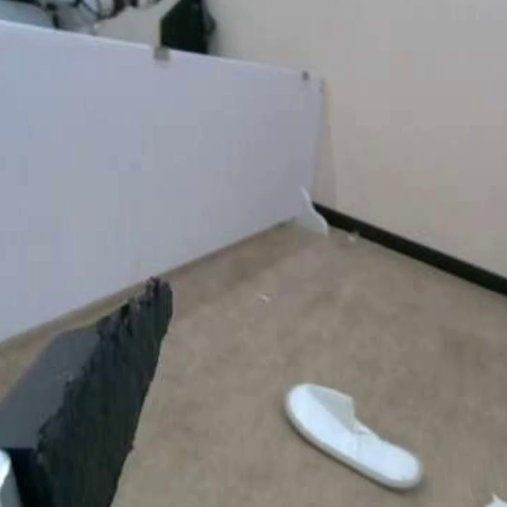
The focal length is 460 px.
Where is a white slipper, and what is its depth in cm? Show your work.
Position in the image: (320, 413)
Edge pixels: (289, 391), (419, 481)
Apparent span = √((419 − 289)² + (481 − 391)²) = 158 px
Physical span ≈ 26.1 cm
Depth = focal length × physical span / apparent span = 460 × 26.1 / 158 = 76.0 cm
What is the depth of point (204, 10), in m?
1.850
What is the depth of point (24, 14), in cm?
116.7
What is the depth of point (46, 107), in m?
0.776
